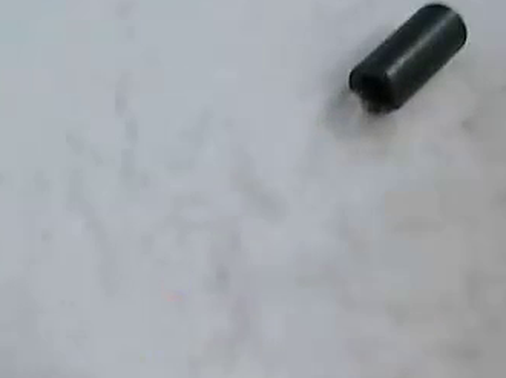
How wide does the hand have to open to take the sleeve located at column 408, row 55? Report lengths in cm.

1.7

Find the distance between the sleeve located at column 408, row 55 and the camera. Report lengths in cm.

19.5

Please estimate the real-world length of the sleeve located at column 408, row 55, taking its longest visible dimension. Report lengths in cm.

3.6

